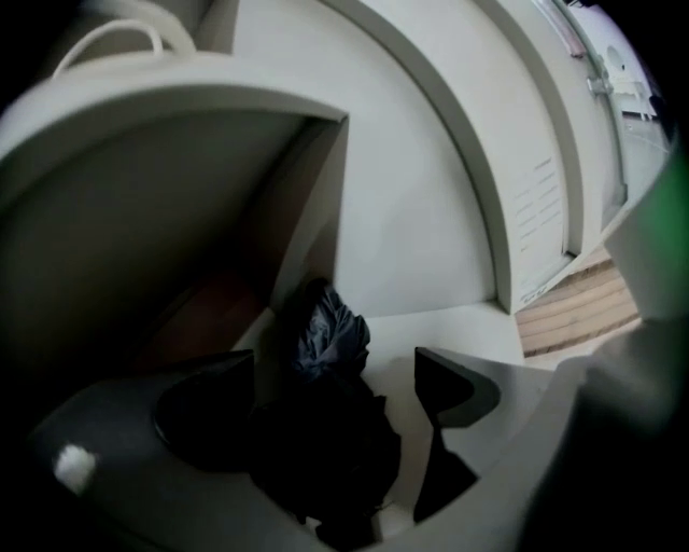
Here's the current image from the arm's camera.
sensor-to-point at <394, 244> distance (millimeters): 141
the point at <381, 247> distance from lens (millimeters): 146
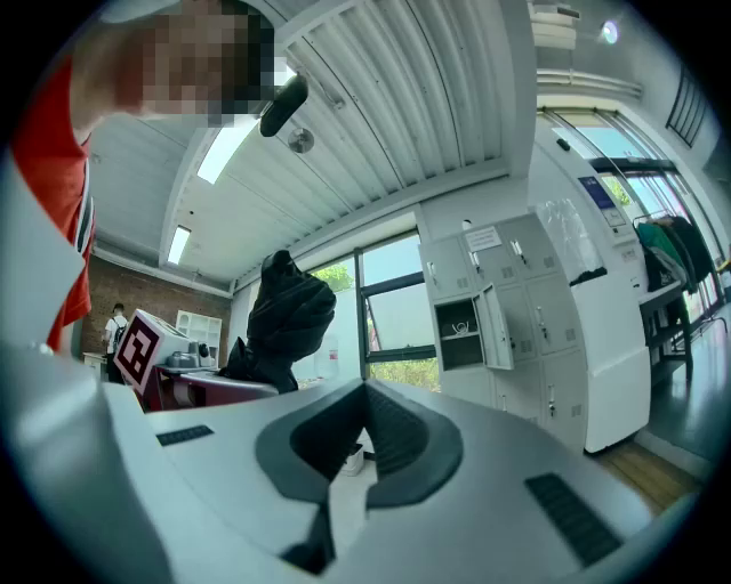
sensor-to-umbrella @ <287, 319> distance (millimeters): 162
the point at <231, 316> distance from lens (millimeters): 3642
